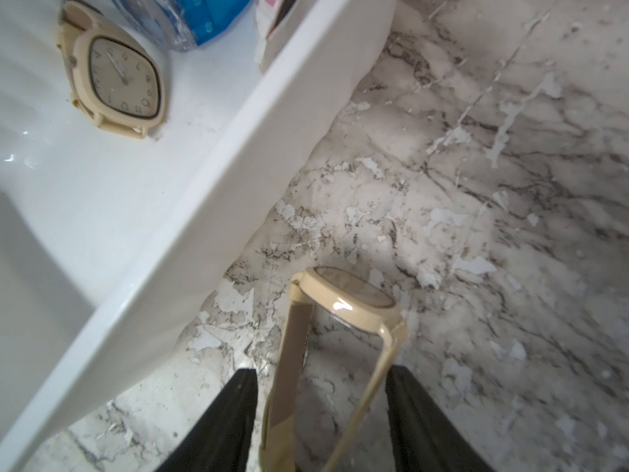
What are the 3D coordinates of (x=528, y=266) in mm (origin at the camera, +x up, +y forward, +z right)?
(-11, 103, 83)

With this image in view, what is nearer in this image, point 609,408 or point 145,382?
point 609,408

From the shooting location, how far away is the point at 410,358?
0.347ft

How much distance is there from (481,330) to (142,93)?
176 mm

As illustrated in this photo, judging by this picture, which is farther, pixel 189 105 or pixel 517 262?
pixel 189 105

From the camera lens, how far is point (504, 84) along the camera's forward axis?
112 mm

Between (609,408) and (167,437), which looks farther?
(167,437)

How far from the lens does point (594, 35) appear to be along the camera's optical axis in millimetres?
109

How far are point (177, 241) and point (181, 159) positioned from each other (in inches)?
3.43

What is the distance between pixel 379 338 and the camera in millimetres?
108

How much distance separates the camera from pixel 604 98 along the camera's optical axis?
10.6cm

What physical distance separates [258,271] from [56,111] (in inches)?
5.58

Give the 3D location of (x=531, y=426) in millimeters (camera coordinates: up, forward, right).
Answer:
(-65, 97, 79)

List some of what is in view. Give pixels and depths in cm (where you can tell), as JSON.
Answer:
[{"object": "beige round-faced watch", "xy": [346, 301]}, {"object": "storage box", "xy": [179, 229], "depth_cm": 5.6}]

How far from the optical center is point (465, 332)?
10.4cm

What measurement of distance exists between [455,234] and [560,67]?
0.079 m

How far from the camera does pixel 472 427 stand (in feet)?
0.327

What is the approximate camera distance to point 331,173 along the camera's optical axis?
11.9cm
